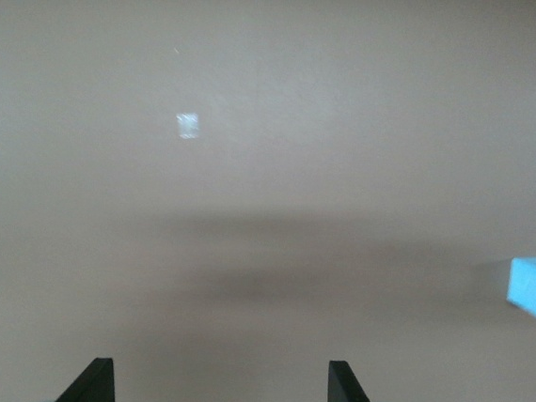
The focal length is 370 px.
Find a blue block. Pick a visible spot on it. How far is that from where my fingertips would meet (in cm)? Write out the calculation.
Where the fingertips would meet: pixel (222, 367), depth ≈ 16.4 cm
Blue block: pixel (526, 288), depth ≈ 49.4 cm
Forward = object depth − fingertip depth = 49.4 − 16.4 = 33.0 cm
Right of the fingertips ≈ 39.4 cm
Down from the fingertips ≈ 1.9 cm
Straight-line distance = √(forward² + right² + down²) = √(33.0² + 39.4² + 1.9²) = 51.4 cm
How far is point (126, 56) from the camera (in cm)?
46.1
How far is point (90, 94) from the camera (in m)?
0.47
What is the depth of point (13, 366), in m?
0.57
